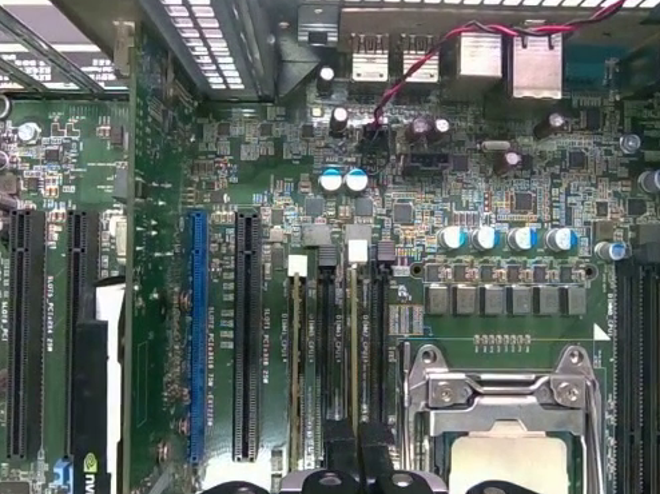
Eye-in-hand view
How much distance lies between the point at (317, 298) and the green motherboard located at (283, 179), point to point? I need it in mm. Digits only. 46
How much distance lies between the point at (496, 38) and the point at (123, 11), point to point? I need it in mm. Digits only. 117
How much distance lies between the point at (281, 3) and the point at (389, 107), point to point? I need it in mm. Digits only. 58
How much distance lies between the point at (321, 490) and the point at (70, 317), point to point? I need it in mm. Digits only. 127
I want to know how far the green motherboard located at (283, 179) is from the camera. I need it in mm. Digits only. 200
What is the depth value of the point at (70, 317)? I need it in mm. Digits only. 189
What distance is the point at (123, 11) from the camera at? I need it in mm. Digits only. 125
